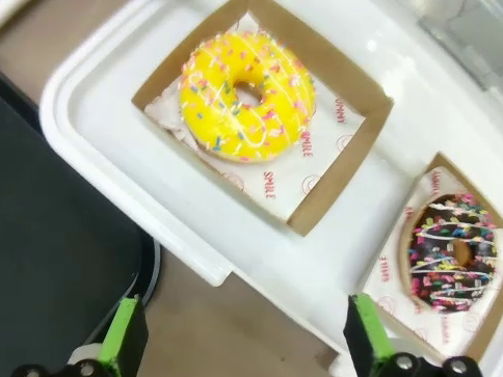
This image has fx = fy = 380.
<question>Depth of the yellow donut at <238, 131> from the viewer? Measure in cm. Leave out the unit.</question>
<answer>23.1</answer>
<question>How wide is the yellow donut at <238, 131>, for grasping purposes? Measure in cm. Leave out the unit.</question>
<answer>9.0</answer>
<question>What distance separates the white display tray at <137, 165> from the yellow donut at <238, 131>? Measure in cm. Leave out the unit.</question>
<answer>7.3</answer>
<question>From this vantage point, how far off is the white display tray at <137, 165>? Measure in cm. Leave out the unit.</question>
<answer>25.0</answer>
